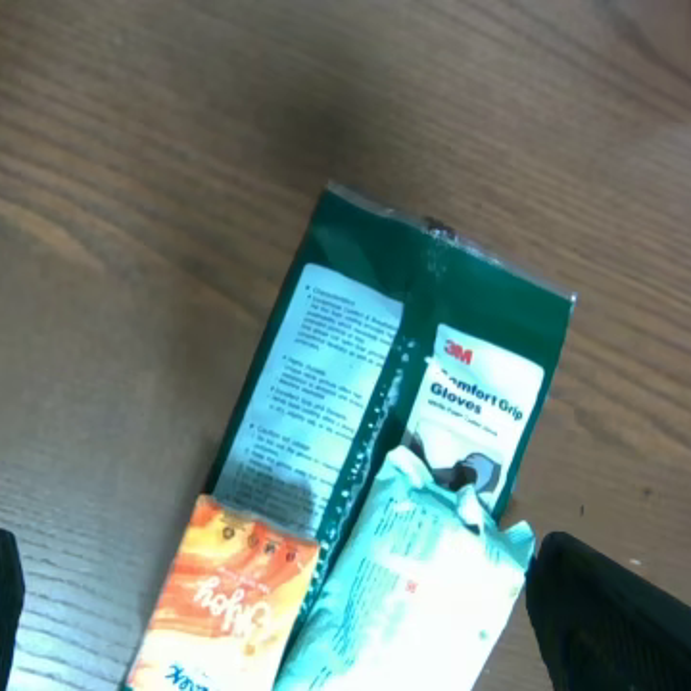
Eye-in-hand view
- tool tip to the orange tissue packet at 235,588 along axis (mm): 99
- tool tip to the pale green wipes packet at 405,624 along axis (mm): 102
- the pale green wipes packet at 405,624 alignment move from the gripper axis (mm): 54 to the right / 135 down
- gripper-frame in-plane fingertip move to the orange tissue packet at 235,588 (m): 0.013 to the left / 0.112 down
